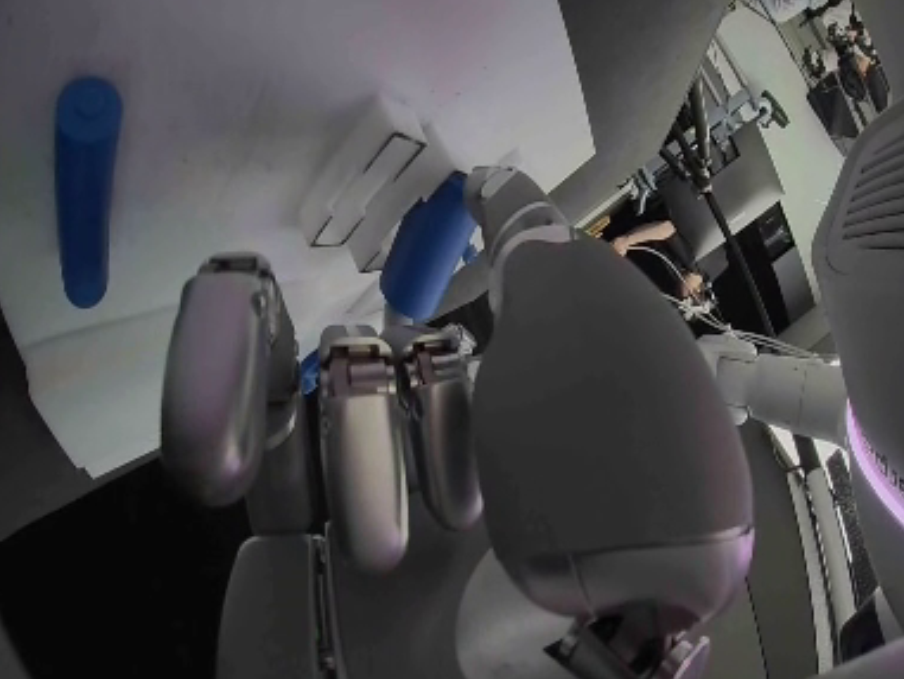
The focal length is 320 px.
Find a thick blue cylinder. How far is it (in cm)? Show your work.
Location: (430, 240)
Edge pixels: (399, 227), (458, 257)
Span in the image = sqrt((458 - 399)**2 + (257 - 227)**2) = 66 px
Actual span ~ 2.9 cm
Distance from the camera = focal length * actual span / span in the image = 320 * 2.9 / 66 = 14.1 cm
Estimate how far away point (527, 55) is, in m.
0.12
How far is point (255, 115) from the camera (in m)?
0.07
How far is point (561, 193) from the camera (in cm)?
39.2
